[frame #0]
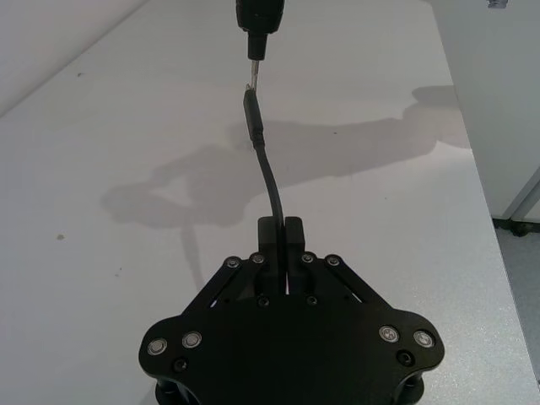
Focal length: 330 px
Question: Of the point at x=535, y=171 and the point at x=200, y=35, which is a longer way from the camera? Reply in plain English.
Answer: Of the point at x=535, y=171 and the point at x=200, y=35, the one farther from the camera is the point at x=535, y=171.

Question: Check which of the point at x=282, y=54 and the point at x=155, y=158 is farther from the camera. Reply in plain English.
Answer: Given the point at x=282, y=54 and the point at x=155, y=158, the farther one from the lens is the point at x=282, y=54.

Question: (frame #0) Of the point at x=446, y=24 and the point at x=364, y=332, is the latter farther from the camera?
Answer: No.

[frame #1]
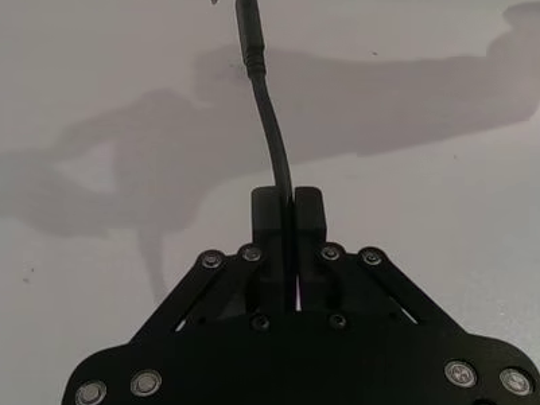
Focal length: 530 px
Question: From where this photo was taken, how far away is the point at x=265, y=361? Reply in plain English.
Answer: The distance from the camera to the point at x=265, y=361 is 110 mm.

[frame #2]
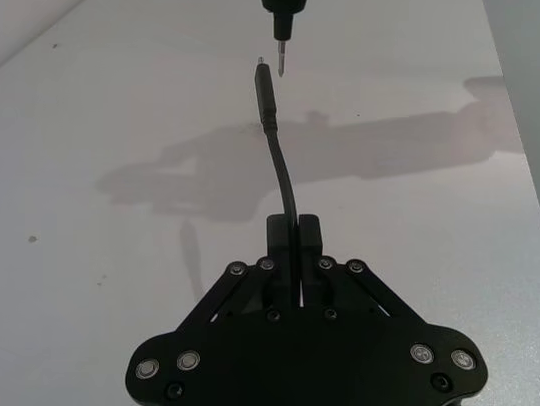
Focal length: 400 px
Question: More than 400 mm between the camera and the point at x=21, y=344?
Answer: No.

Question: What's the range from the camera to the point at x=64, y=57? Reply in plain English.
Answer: The range from the camera to the point at x=64, y=57 is 482 mm.

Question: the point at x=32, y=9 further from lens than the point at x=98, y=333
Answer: Yes.

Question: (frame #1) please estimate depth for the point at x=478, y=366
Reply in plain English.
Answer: The camera is separated from the point at x=478, y=366 by 108 mm.

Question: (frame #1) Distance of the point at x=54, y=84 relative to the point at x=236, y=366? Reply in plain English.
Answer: The point at x=236, y=366 and the point at x=54, y=84 are 328 mm apart.

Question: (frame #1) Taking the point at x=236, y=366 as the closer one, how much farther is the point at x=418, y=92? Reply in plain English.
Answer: Subtracting the depth of the point at x=236, y=366 from that of the point at x=418, y=92 gives 252 mm.

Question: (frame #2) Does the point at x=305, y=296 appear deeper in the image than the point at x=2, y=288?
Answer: No.

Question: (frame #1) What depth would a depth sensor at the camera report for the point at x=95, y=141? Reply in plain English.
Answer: From the lens, the point at x=95, y=141 is about 344 mm away.

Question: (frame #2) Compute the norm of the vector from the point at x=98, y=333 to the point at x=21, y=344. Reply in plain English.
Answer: distance from the point at x=98, y=333 to the point at x=21, y=344 is roughly 51 mm

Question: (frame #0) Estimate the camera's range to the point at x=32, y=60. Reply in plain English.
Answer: Relative to the camera, the point at x=32, y=60 sits at a depth of 509 mm.

